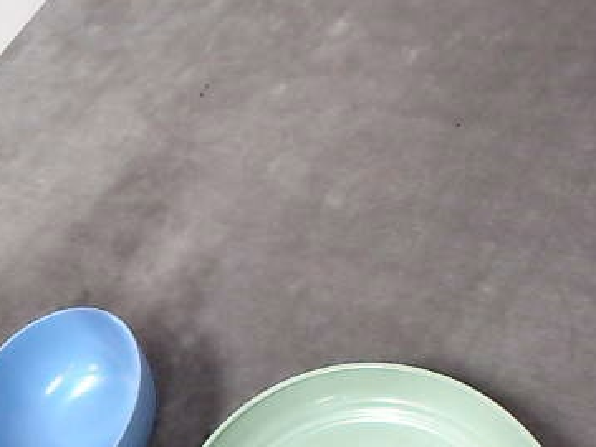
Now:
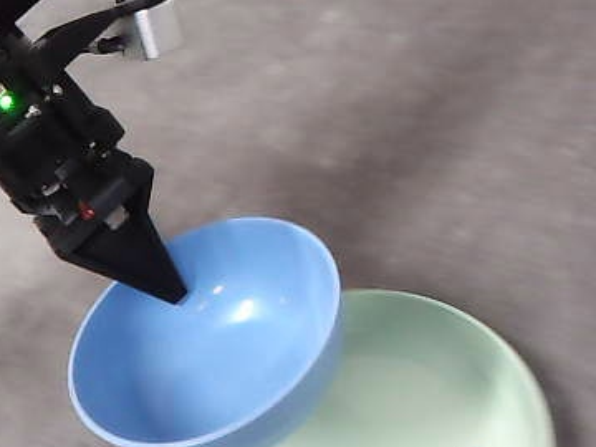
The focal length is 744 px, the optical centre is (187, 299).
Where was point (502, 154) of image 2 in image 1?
[529, 192]
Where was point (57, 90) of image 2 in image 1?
moved
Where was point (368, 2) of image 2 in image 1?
[379, 11]
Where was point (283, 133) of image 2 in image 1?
[287, 165]
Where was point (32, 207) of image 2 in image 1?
moved
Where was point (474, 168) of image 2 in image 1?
[497, 208]
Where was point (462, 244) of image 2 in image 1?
[484, 300]
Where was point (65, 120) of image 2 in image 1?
moved
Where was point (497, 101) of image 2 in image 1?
[523, 128]
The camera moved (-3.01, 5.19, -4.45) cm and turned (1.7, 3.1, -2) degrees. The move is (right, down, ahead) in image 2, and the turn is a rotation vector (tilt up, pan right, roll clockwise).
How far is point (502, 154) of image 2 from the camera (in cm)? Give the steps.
Same point in image 1: (529, 192)
Lens distortion: small
Without the rotation = (529, 192) rotated by (-1.7, -3.1, 2) degrees = (483, 228)
Shift in y = 228 − 154 = 74 px
Pixels from centre = 228 − 299 = -71 px
Depth = (focal length × move down − pixels from centre × move ahead) / shift = (744 × 5.19 − (-71) × (-4.45)) / 74 = (3861.36 − 315.95) / 74 = 3545.41 / 74 = 47.9 cm
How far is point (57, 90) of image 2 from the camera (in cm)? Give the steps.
Same point in image 1: it moved, so can't triangulate
Depth by eye ≈ 32.9 cm
